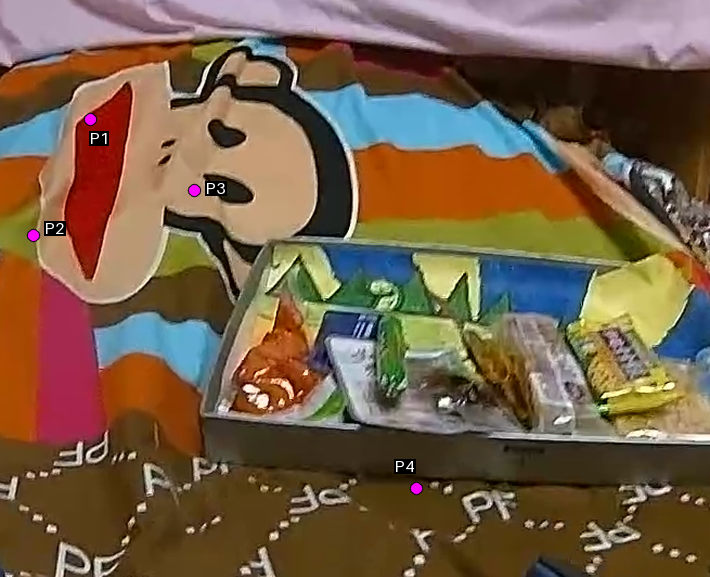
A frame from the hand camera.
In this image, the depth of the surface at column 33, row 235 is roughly 59 cm.
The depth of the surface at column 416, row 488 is 45 cm.
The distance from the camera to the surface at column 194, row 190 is 69 cm.
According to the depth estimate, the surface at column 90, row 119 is 70 cm from the camera.
